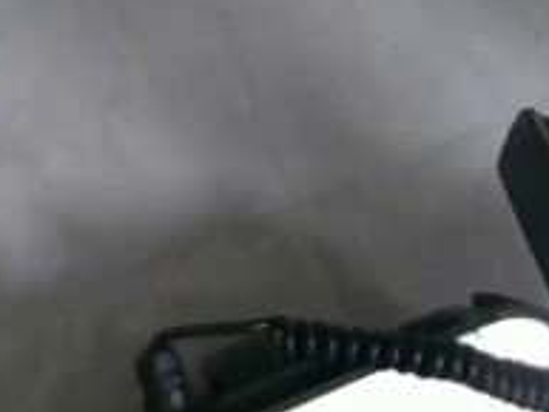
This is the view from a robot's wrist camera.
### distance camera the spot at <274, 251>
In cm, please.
About 72.9 cm

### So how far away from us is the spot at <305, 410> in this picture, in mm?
About 475 mm

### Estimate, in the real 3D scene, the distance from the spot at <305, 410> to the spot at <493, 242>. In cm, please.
About 34.3 cm

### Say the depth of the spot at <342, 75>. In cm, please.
About 75.0 cm

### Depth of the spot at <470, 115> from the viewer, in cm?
About 77.5 cm

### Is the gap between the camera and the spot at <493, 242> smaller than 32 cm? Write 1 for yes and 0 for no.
0

